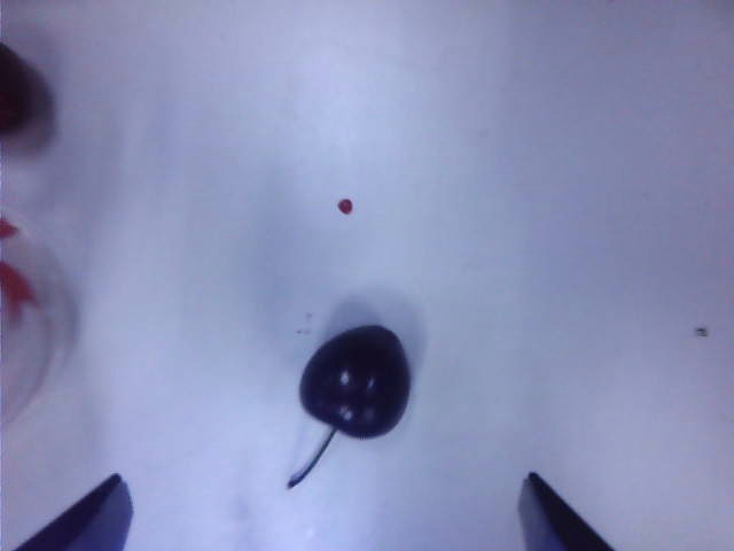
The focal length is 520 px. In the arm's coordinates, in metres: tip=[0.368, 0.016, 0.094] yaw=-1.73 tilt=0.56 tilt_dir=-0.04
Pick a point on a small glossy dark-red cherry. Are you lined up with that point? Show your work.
Small glossy dark-red cherry: pixel (357, 381)
Where the gripper would land: (353, 416)
Gap right in the image ≈ 0.001 m
Gap up in the image ≈ 0.009 m
Image right, in the arm's axes = (cos(yaw), sin(yaw)) = (cos(-1.73), sin(-1.73)) = (-0.159, -0.987)
Image up, in the arm's axes = (-sin(yaw), cos(yaw)) = (0.987, -0.159)
Move = gap right × image right + gap up × image up = 0.001 × (-0.159, -0.987) + 0.009 × (0.987, -0.159) = (0.009, -0.002) m
Goal = tip + move = (0.368, 0.016) + (0.009, -0.002) = (0.377, 0.014) m
Length of the move = √(0.009² + (-0.002)²) = 0.009 m
Lined up (within 0.02 m)? 0.009 < 0.02, so yes
